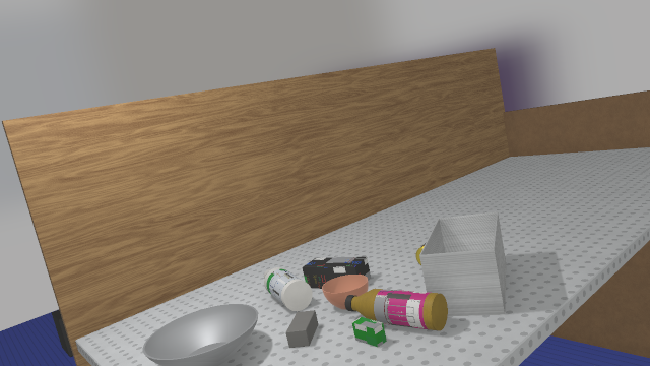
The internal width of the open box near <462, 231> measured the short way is 11.9 cm.
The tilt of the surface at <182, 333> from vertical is 46 degrees.
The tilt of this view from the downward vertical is 82 degrees.
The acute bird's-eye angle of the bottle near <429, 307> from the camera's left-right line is 38 degrees.
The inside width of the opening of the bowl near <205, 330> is 19.9 cm.
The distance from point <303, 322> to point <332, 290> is 15.2 cm.
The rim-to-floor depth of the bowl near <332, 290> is 4.4 cm.
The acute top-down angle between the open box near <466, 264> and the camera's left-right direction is 69 degrees.
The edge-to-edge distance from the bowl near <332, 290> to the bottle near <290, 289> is 3.3 cm.
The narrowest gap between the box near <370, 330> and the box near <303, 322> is 8.2 cm.
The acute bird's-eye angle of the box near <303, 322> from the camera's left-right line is 79 degrees.
